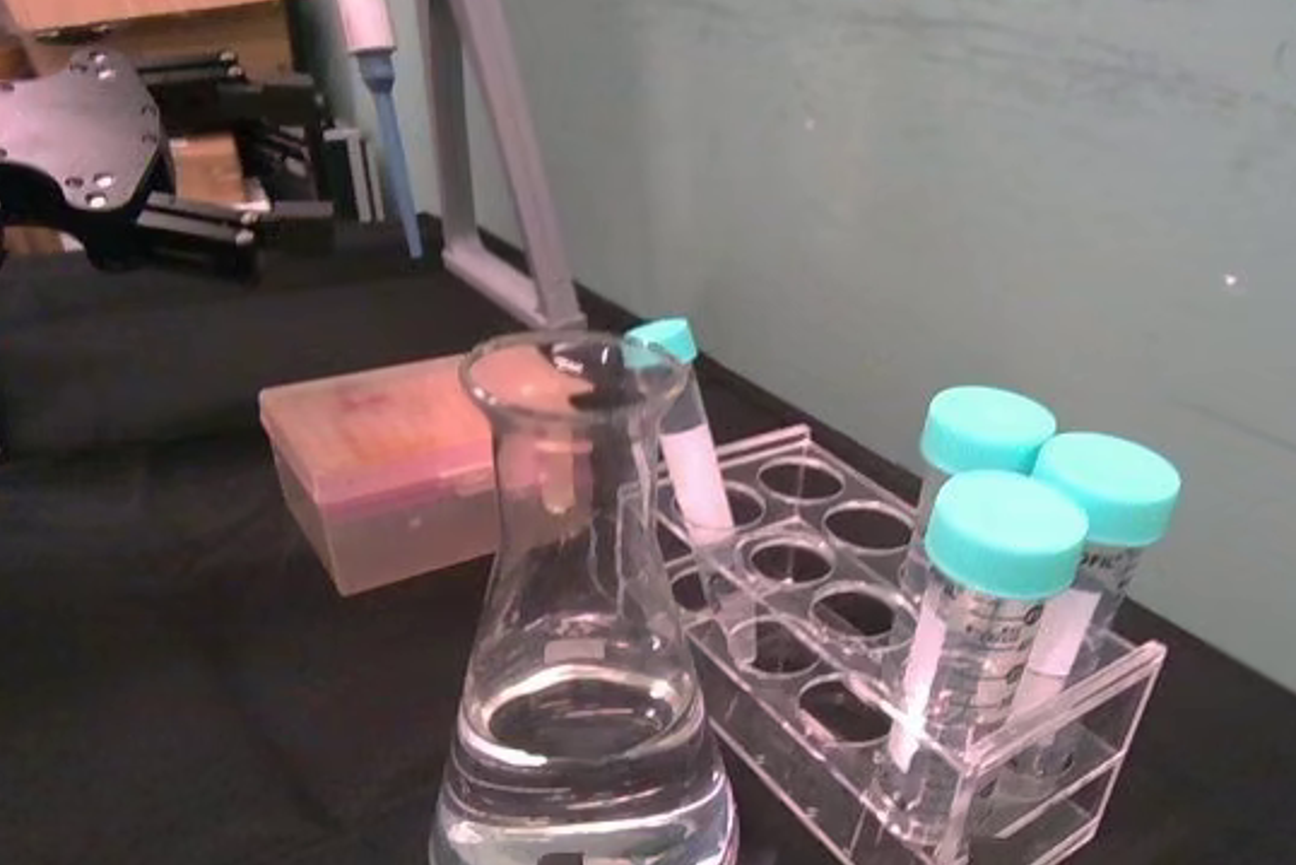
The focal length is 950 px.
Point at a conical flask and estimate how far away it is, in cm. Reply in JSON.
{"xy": [584, 750], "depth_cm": 21.6}
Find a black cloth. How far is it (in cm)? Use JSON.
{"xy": [208, 738], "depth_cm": 30.0}
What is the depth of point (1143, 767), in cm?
31.7
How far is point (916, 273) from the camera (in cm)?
78.3
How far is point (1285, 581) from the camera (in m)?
0.625
